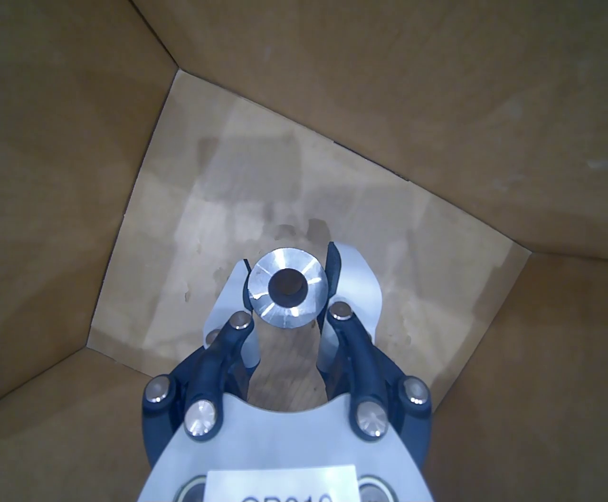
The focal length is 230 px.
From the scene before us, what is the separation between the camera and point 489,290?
0.174m

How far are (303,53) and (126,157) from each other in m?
0.124

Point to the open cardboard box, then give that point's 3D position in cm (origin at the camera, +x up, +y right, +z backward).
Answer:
(332, 72), at (7.7, 1.5, -9.3)

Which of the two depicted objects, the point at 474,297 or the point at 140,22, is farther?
the point at 474,297

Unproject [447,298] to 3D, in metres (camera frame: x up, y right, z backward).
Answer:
(-0.036, 0.116, -0.175)

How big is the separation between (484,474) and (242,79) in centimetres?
28.4

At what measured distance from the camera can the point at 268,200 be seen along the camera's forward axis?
163 millimetres

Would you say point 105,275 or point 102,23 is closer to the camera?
point 102,23

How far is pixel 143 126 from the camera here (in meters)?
0.143

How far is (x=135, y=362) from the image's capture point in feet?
0.583

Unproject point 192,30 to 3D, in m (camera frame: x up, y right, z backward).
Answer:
(0.107, -0.051, -0.102)

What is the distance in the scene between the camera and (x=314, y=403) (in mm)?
187

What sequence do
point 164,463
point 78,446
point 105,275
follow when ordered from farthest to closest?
point 105,275 → point 78,446 → point 164,463

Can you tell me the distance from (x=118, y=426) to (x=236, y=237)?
139 millimetres

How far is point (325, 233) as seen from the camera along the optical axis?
167 mm

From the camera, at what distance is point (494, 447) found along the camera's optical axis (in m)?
0.135

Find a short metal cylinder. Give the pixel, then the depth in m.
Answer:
(286, 288), 0.102 m

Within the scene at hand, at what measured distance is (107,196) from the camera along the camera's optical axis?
140mm

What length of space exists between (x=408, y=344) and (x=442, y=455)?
8.2cm
